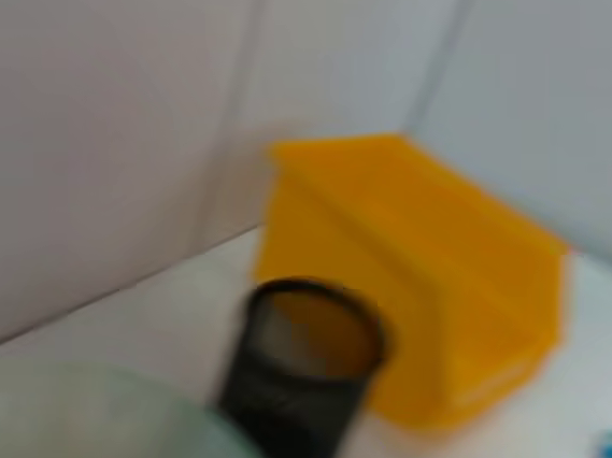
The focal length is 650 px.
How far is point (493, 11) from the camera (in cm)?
76.7
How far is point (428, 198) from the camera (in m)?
0.55
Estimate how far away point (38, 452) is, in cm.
31.2
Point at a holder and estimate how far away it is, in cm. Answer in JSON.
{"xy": [306, 377], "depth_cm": 30.3}
